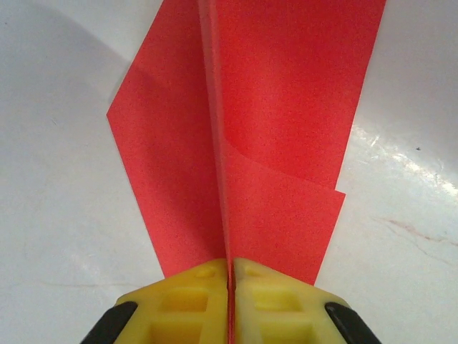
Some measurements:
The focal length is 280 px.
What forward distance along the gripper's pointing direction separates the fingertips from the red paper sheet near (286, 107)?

1.6 inches

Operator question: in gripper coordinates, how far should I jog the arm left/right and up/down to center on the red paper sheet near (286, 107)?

right 0.8 inches and up 1.8 inches

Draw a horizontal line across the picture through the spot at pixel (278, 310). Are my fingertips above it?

yes

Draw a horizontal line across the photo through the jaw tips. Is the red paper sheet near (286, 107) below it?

no

